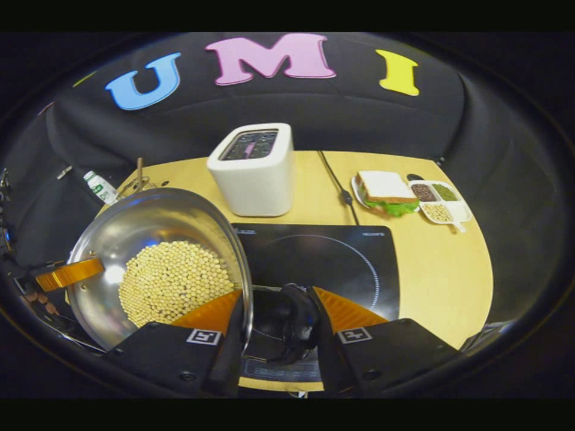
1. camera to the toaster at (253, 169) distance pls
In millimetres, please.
Maybe 233 mm.
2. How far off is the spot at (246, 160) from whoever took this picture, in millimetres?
About 236 mm from the camera.
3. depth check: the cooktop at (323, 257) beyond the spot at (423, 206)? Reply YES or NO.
NO
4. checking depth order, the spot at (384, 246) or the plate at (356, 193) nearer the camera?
The spot at (384, 246) is nearer the lens.
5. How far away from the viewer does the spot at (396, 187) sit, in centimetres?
Somewhere near 31.0 cm.
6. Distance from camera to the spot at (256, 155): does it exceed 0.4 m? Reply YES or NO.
NO
